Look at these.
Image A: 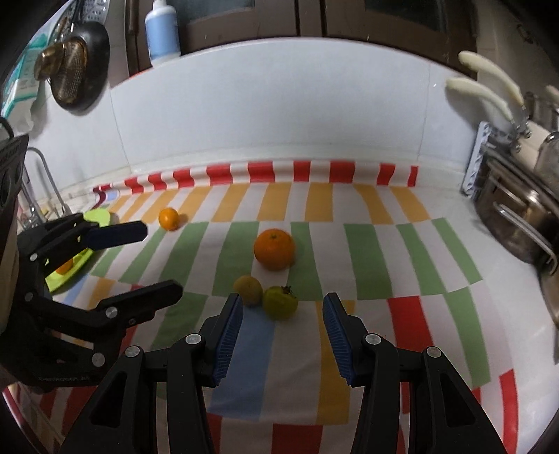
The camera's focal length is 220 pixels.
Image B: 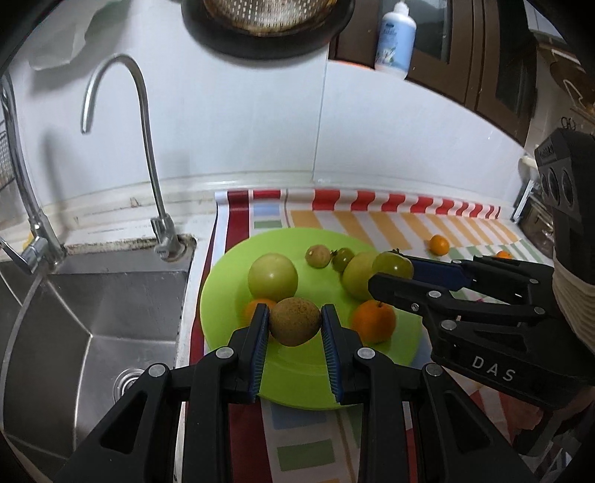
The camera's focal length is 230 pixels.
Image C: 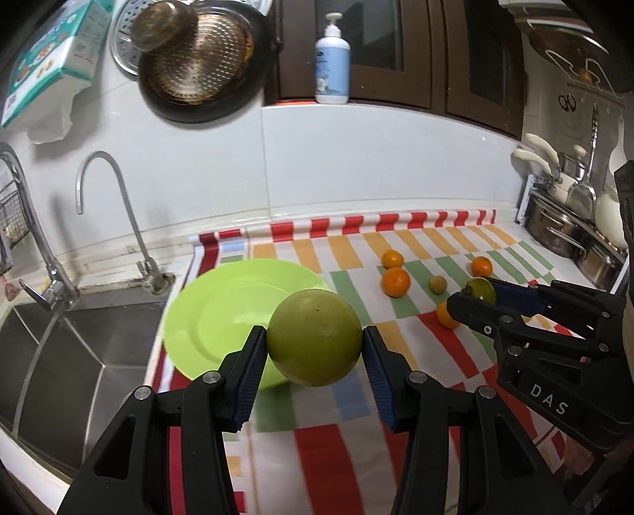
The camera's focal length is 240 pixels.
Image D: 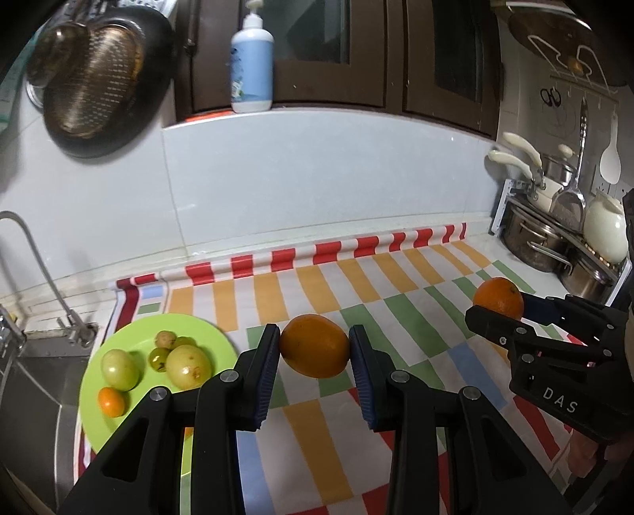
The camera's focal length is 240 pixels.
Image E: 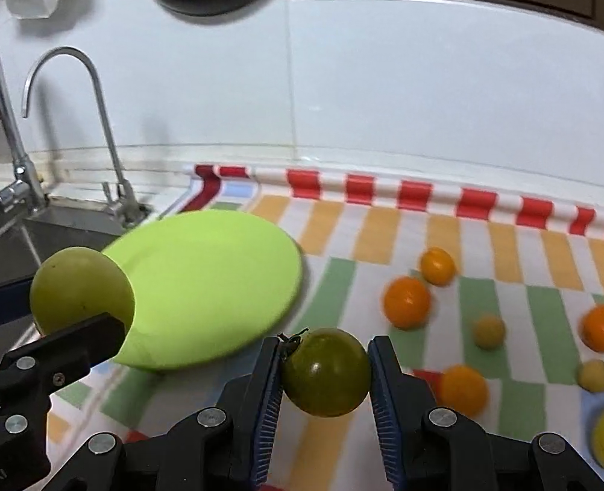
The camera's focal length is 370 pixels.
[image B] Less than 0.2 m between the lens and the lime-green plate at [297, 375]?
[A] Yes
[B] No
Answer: A
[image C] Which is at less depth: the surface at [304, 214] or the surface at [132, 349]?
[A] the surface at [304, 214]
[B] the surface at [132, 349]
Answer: B
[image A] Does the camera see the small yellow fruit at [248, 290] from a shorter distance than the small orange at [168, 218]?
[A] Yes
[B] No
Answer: A
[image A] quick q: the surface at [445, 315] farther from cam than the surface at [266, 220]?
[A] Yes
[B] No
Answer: B
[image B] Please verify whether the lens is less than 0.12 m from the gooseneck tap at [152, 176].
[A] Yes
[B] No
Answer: B
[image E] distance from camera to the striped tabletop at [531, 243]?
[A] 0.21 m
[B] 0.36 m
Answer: B
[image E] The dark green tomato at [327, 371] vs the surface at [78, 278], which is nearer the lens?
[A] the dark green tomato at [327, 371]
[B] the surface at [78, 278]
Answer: A
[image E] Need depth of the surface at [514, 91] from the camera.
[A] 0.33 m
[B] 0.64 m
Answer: A
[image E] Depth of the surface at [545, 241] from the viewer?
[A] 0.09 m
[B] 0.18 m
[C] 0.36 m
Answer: C
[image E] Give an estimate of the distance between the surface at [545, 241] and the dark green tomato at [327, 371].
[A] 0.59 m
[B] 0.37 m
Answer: B
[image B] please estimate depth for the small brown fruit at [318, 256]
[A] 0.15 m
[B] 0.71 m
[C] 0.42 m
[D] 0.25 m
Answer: D
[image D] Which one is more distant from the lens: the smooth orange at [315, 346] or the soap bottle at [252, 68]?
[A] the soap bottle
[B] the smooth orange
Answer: A
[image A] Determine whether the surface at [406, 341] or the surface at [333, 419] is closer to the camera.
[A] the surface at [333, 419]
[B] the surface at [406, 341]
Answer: A
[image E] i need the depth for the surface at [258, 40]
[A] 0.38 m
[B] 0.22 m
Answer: A
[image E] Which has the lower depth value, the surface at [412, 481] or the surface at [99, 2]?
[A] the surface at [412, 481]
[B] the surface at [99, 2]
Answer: A
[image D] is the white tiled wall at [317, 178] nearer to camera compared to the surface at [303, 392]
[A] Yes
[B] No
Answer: B
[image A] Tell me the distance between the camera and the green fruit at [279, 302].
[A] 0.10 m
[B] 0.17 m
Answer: B
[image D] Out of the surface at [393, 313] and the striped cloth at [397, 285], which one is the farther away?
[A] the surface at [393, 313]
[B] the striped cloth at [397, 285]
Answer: B
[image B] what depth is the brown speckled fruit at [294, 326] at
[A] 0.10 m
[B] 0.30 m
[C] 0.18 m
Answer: A
